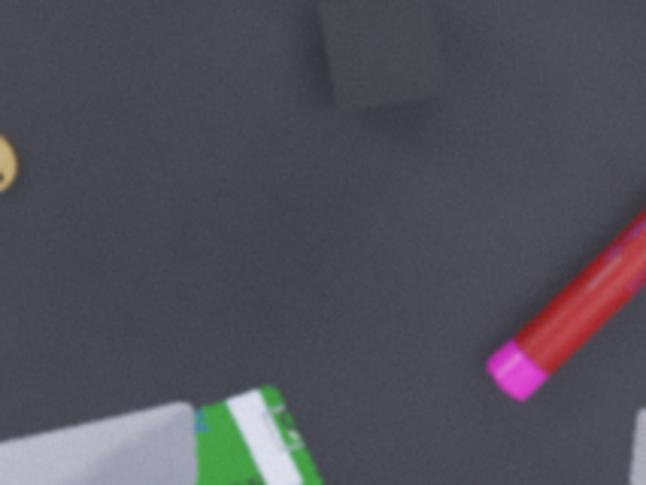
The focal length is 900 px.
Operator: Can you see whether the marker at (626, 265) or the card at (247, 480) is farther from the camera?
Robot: card
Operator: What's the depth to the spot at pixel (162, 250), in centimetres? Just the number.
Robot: 28.7
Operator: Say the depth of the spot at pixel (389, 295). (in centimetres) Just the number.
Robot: 28.3
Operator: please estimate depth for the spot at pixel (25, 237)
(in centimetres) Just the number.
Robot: 29.1
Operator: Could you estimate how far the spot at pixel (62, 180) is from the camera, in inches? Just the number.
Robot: 11.2
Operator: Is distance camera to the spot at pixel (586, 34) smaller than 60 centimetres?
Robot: yes
